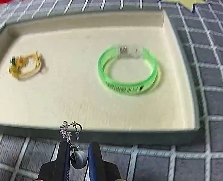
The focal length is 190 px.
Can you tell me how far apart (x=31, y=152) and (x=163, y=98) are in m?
0.158

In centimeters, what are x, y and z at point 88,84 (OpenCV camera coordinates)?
(-2.8, -0.8, 23.3)

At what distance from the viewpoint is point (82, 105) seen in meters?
0.214

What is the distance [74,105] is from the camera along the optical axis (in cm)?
21.5

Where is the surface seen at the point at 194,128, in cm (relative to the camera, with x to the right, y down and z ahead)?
(7.2, 3.2, 15.2)

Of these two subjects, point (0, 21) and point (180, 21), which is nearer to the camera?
point (180, 21)

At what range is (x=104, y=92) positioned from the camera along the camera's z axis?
224 mm

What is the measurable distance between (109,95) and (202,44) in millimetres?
177

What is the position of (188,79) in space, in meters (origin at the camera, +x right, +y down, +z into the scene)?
(0.083, -0.012, 0.190)

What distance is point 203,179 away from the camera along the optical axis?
0.505ft

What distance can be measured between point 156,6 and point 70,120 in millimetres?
287

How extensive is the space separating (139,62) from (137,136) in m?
0.117

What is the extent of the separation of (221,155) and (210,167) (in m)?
0.019

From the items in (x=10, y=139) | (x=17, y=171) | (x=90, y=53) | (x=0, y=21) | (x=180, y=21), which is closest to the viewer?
(x=17, y=171)

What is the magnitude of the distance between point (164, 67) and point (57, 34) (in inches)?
7.27

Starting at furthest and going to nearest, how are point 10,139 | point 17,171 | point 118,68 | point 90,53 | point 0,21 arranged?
1. point 0,21
2. point 90,53
3. point 118,68
4. point 10,139
5. point 17,171

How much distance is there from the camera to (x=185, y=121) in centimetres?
19.0

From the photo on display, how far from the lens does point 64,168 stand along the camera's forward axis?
82 mm

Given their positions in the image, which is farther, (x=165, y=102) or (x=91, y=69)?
(x=91, y=69)

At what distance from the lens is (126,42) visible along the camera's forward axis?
0.920 feet

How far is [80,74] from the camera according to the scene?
245 millimetres

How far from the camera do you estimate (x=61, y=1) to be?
40.1cm
